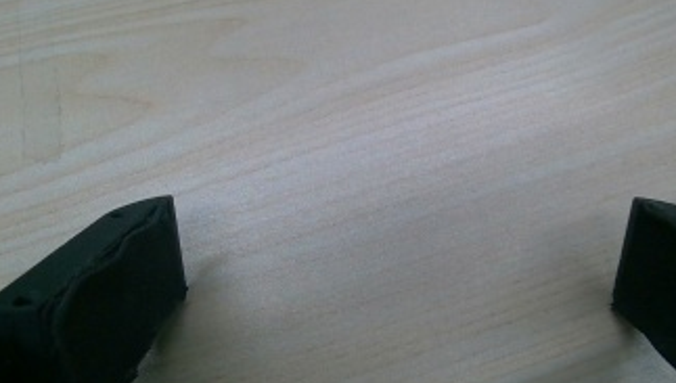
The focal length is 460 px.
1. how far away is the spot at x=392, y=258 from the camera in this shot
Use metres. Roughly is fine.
Around 0.10 metres.
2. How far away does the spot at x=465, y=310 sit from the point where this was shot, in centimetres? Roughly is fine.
Around 9 centimetres.
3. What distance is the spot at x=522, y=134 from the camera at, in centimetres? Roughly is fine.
Around 11 centimetres.
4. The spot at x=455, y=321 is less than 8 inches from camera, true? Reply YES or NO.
YES.
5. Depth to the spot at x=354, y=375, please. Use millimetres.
Around 89 millimetres.
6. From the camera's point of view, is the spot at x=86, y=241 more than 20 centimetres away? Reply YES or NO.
NO.
